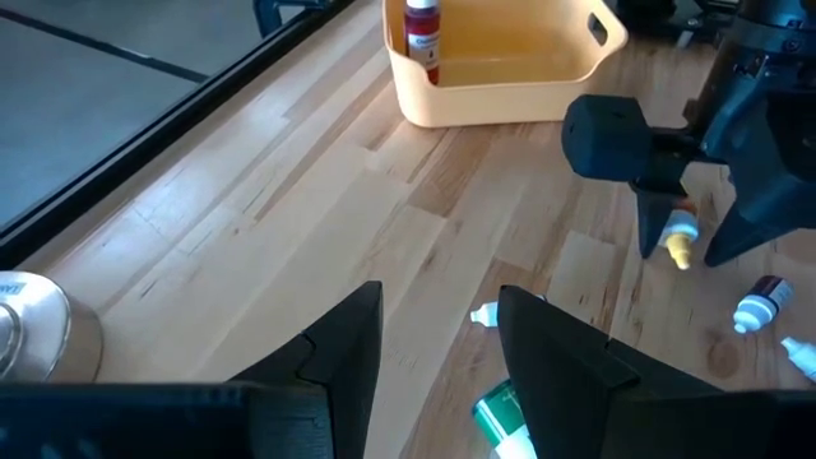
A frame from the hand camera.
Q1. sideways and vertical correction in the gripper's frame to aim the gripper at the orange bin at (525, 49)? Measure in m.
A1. 0.116 m right, 0.091 m up

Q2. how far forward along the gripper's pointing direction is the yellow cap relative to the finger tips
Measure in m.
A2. roughly 0.161 m

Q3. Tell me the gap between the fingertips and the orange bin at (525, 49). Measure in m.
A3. roughly 0.426 m

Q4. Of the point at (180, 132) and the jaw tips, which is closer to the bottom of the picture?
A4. the jaw tips

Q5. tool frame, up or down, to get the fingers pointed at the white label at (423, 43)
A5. up

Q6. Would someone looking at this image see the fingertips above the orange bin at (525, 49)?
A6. no

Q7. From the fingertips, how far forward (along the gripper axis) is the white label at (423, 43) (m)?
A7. roughly 0.329 m

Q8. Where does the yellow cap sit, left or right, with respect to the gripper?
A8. right

